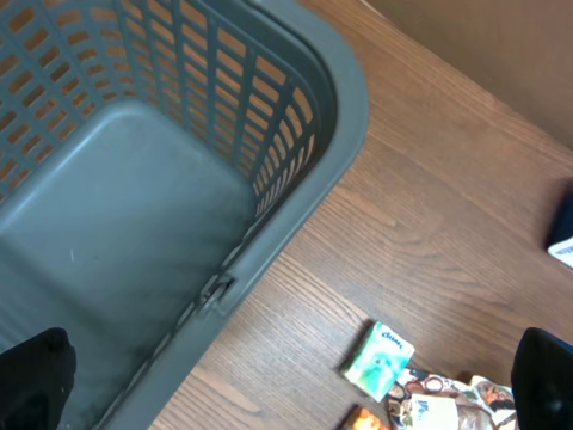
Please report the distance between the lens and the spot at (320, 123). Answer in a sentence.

From where the picture was taken, the spot at (320, 123) is about 0.238 meters away.

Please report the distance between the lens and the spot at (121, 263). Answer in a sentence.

From where the picture was taken, the spot at (121, 263) is about 0.445 meters away.

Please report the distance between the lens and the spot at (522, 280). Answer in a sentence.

From where the picture was taken, the spot at (522, 280) is about 0.525 meters away.

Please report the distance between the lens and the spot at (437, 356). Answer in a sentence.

From where the picture was taken, the spot at (437, 356) is about 0.484 meters away.

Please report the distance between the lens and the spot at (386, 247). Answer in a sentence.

From where the picture was taken, the spot at (386, 247) is about 0.507 meters away.

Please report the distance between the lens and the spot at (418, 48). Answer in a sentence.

From where the picture was taken, the spot at (418, 48) is about 0.588 meters away.

